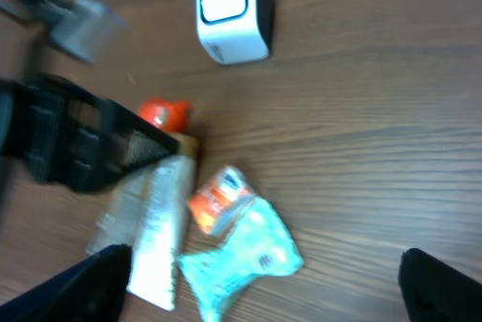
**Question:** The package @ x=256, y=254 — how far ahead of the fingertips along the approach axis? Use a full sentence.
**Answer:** The fingertips would come level with the package @ x=256, y=254 after a forward move of 174 mm.

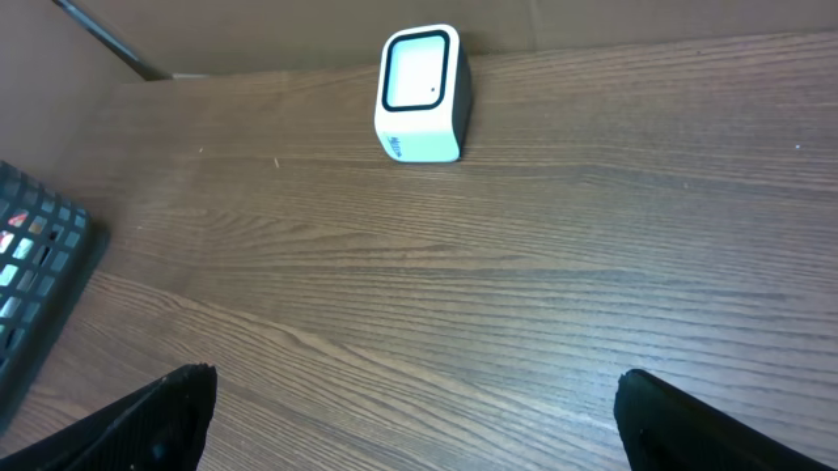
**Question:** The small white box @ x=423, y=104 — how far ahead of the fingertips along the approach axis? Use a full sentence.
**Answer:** The fingertips would come level with the small white box @ x=423, y=104 after a forward move of 377 mm.

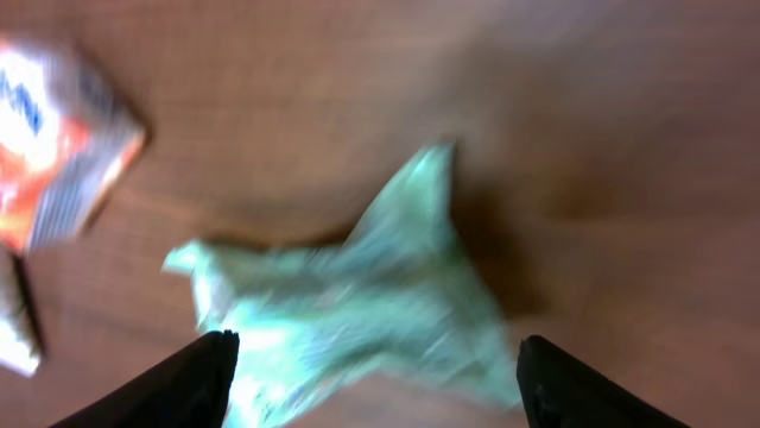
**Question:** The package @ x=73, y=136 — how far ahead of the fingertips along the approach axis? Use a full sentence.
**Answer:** The fingertips would come level with the package @ x=73, y=136 after a forward move of 63 mm.

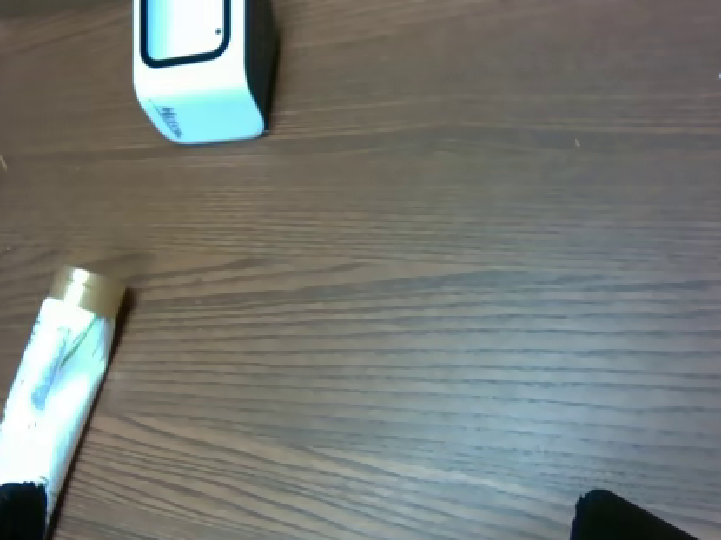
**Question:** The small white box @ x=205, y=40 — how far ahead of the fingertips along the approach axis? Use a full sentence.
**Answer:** The fingertips would come level with the small white box @ x=205, y=40 after a forward move of 350 mm.

